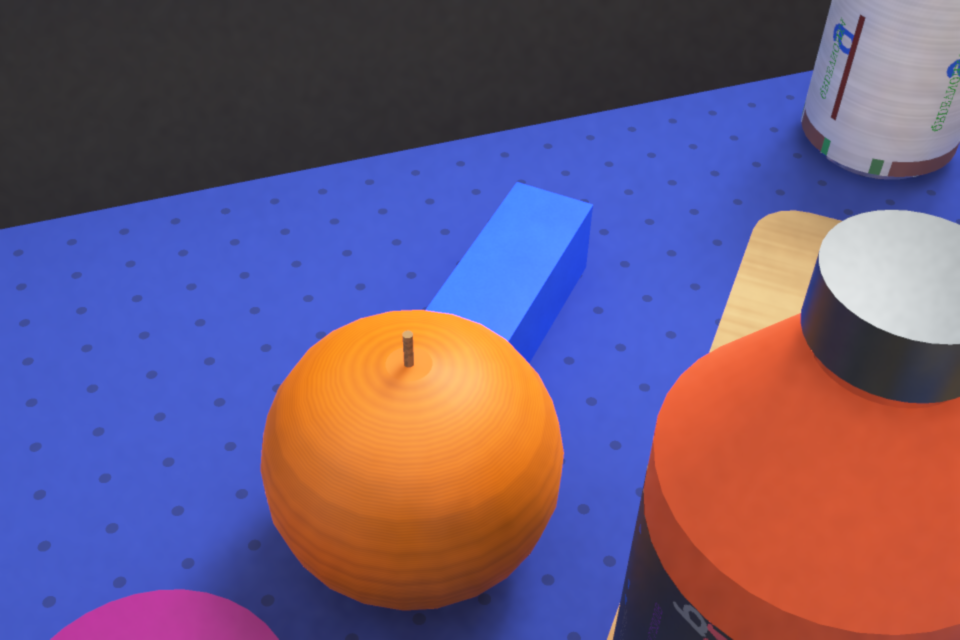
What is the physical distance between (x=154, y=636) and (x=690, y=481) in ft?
0.497

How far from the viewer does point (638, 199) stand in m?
0.428

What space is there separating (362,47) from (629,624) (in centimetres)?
39.4

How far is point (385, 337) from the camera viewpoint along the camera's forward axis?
0.275 meters

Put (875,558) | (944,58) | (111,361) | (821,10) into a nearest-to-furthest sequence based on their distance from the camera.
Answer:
(875,558) → (111,361) → (944,58) → (821,10)

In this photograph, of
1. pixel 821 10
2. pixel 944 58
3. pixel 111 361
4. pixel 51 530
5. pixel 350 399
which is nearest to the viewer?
pixel 350 399

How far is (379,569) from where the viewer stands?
262mm

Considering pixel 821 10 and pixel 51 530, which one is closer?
pixel 51 530

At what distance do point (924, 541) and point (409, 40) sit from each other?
44.2 centimetres

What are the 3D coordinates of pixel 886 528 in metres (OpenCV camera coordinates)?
(0.064, 0.033, 0.175)

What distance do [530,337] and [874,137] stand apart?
166 millimetres

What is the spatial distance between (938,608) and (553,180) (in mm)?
280

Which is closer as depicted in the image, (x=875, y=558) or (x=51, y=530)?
(x=875, y=558)

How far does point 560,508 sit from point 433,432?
0.083 meters

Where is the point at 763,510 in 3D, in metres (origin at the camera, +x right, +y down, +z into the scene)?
(0.047, 0.031, 0.182)

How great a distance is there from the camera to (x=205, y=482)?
0.331 meters

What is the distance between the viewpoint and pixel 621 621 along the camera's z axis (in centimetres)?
24.3

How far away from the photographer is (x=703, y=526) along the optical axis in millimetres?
189

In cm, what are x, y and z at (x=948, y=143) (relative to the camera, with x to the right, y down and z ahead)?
(18.0, -6.8, 42.6)

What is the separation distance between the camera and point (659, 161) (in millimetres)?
446

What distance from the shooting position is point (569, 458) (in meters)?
0.340

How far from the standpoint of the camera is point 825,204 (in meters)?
0.428
